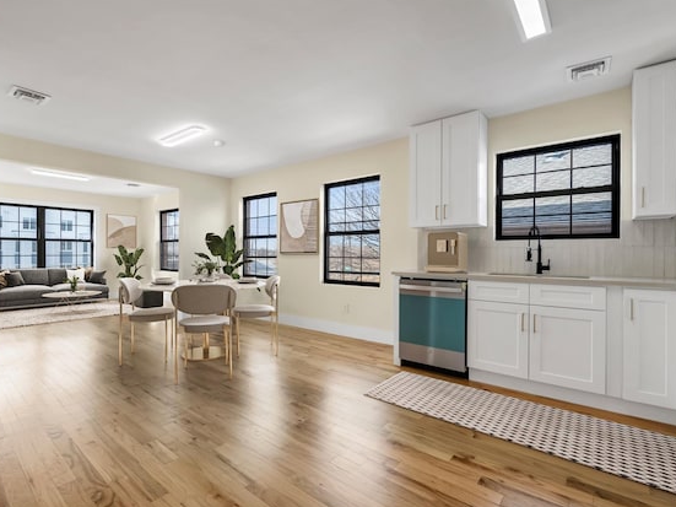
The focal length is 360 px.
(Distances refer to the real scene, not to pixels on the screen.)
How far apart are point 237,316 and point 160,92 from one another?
2340mm

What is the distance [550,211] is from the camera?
3.54 m

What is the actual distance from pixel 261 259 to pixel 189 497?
4794mm

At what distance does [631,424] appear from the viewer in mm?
2554

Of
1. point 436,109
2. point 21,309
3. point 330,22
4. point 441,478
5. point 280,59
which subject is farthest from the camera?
point 21,309

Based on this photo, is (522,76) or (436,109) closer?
(522,76)

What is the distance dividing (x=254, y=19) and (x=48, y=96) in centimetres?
228

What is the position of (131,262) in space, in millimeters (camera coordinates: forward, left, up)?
(8434, 5049, -209)

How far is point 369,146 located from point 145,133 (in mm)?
2770

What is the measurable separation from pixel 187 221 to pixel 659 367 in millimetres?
5959

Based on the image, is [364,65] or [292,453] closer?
[292,453]

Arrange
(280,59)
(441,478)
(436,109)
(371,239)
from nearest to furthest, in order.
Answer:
(441,478), (280,59), (436,109), (371,239)

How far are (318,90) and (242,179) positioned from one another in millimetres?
3707

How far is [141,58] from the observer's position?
2.51 m

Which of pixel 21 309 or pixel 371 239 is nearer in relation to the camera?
pixel 371 239

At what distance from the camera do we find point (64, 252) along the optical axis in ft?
27.3

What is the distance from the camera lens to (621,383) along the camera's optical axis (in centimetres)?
267

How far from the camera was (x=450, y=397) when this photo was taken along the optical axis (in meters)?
2.91

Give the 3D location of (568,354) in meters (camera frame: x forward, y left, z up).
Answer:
(2.87, -1.77, -0.78)

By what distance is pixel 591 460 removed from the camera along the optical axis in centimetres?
205

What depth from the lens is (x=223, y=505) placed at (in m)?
1.58

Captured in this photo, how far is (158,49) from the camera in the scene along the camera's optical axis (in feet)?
7.91

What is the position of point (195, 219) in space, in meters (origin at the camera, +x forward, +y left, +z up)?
(6.04, 2.47, 0.59)
